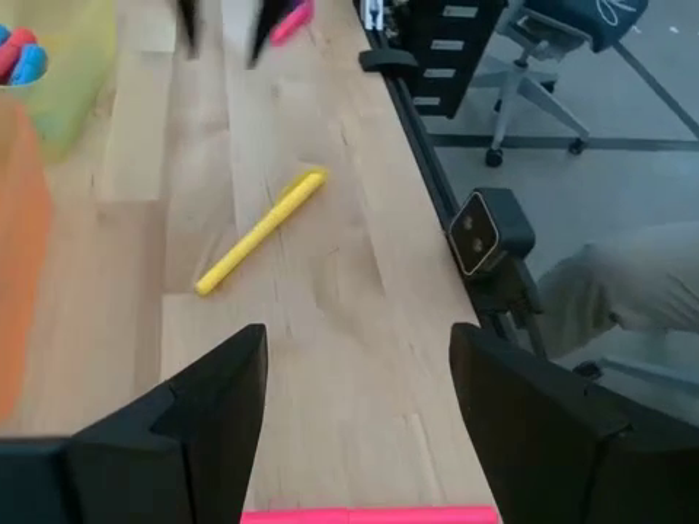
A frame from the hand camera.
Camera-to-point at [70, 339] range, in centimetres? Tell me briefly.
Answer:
25.1 cm, roughly.
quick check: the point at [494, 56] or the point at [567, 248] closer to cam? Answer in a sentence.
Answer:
The point at [567, 248] is closer.
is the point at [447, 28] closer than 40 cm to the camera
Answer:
no
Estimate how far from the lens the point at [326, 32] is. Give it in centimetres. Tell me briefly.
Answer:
About 49.6 cm from the camera.
